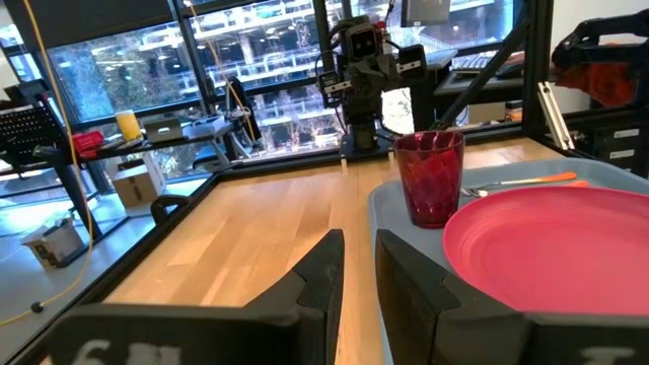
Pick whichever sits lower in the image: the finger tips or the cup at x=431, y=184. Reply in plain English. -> The finger tips are lower in the image.
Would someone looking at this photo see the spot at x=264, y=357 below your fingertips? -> Yes.
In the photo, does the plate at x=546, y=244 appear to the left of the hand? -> no
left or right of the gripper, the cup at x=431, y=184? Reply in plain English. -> In this image, the cup at x=431, y=184 sits on the gripper's right.
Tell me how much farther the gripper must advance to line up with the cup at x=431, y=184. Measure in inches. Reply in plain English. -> Looking down the gripper's axis, the fingertips are behind the cup at x=431, y=184 by 11.9 inches.
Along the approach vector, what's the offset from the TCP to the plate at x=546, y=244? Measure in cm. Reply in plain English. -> Projected onto the approach axis, the distance from the fingertips to the plate at x=546, y=244 comes to 22.0 centimeters.
